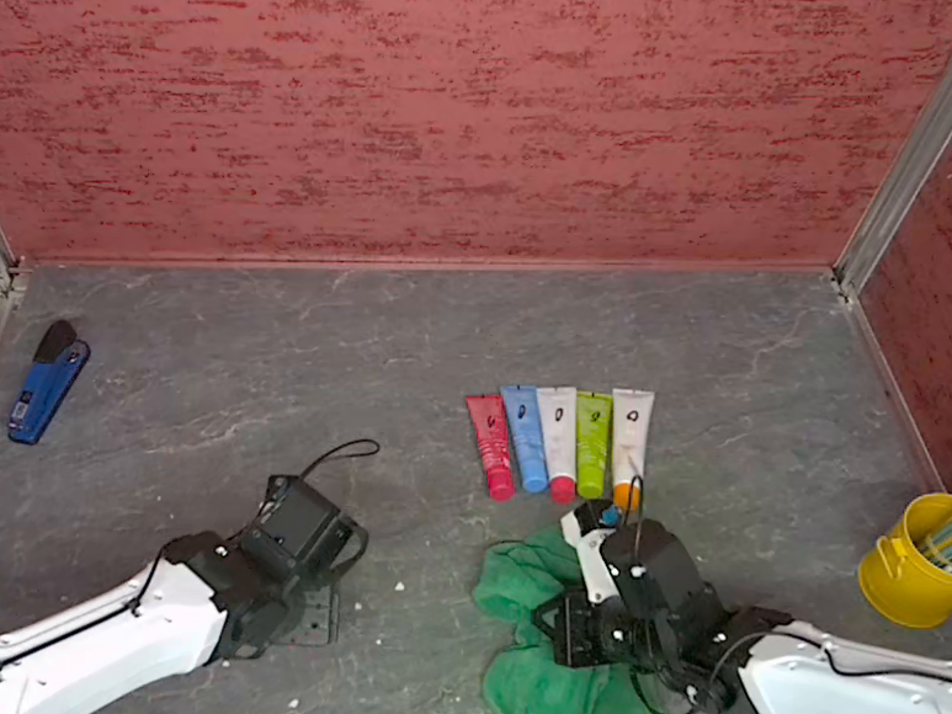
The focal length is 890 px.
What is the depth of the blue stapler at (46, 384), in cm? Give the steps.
Endpoints: (18, 443), (74, 326)
Actual span ~ 15.9 cm
Span in pixels = sqrt((74 - 18)**2 + (443 - 326)**2) = 130 px
Depth = focal length * actual span / span in pixels = 890 * 15.9 / 130 = 108.9 cm
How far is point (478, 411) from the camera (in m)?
1.07
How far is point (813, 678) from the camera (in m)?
0.58
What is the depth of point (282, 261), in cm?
126.8
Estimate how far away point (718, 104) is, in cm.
106.1
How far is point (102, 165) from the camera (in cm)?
113.5
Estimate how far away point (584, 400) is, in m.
1.09
